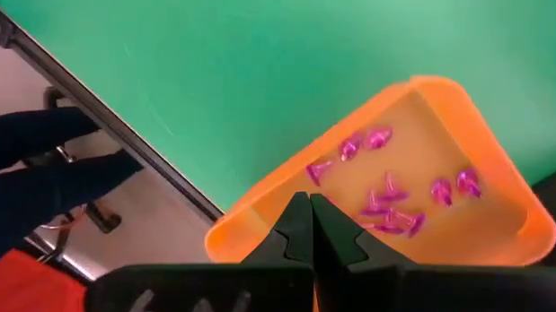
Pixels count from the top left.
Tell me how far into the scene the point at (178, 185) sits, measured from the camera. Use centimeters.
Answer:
The camera is 26.4 cm from the point at (178, 185).
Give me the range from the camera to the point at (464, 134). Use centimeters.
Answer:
I'd say 19.3 cm.
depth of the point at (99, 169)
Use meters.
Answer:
It's roughly 0.906 m from the lens.
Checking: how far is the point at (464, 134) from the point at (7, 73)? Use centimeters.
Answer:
About 147.5 cm.
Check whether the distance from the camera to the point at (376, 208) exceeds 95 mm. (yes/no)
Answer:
yes
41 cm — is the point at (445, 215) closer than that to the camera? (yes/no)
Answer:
yes
